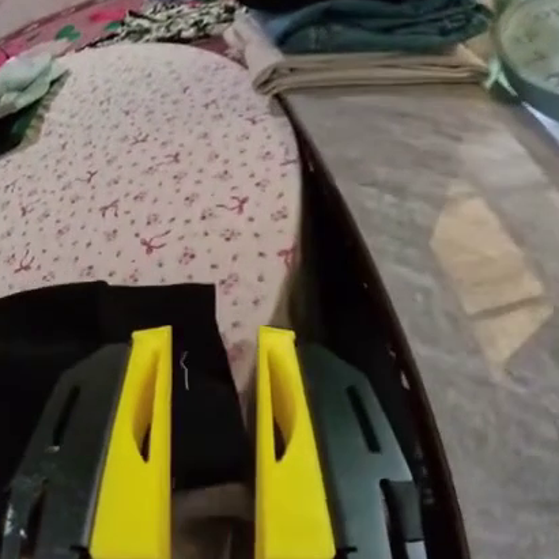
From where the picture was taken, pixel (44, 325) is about 26.8 cm away.
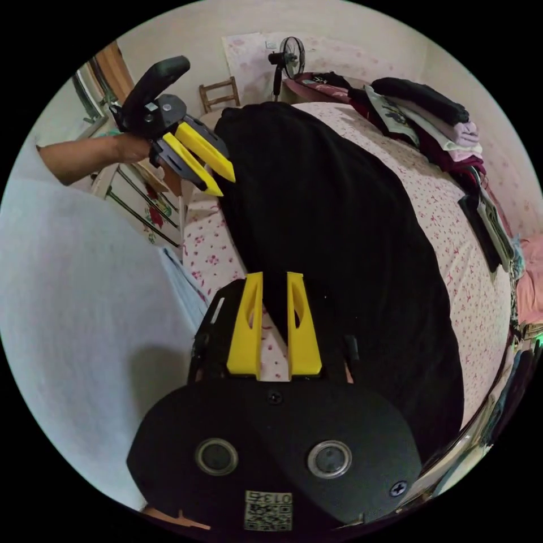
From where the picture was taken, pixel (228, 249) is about 24.5 cm away.
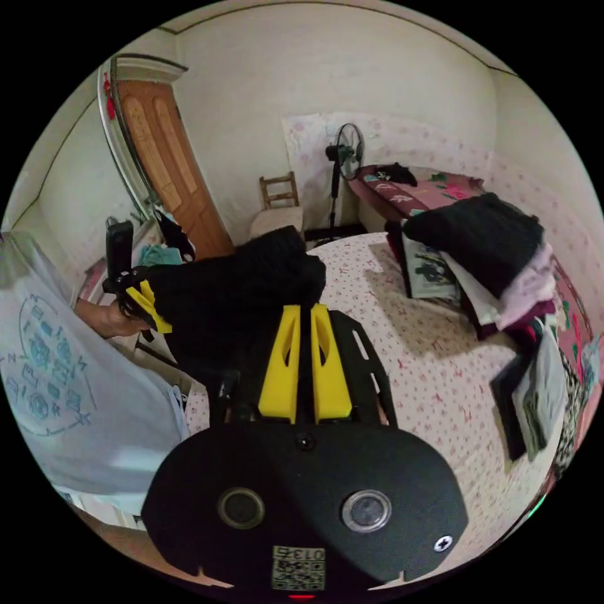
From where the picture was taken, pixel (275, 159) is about 129.1 cm away.
